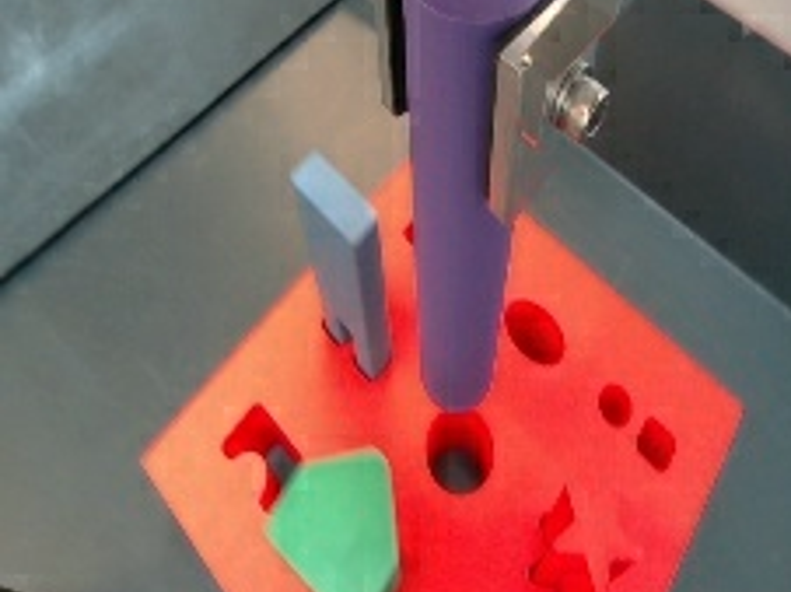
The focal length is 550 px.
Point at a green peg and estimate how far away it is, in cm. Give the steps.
Position in the image: (341, 544)
Opposite edges: (274, 548), (397, 548)
Apparent size = 397 - 274 = 123 px
Real size ≈ 3.8 cm
Depth = focal length × real size / apparent size = 550 × 3.8 / 123 = 17.0 cm
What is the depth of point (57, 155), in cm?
39.2
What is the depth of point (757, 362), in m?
0.366
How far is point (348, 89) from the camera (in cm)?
46.5
